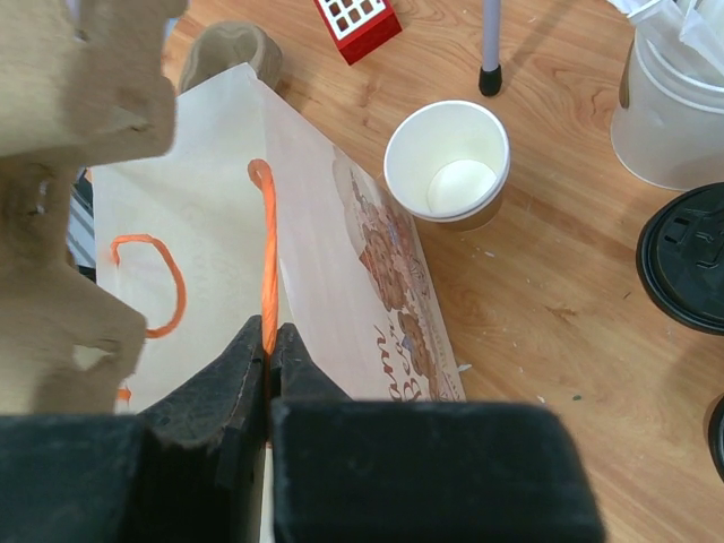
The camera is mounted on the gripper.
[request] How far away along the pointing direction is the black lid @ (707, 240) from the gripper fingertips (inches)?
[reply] approx. 4.3 inches
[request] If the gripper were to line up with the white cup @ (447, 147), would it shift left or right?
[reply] right
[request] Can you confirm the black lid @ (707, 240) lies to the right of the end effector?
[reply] yep
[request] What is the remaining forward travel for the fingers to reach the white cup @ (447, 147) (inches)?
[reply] approx. 10.2 inches
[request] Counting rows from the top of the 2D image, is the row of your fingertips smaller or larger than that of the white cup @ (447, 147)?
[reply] larger
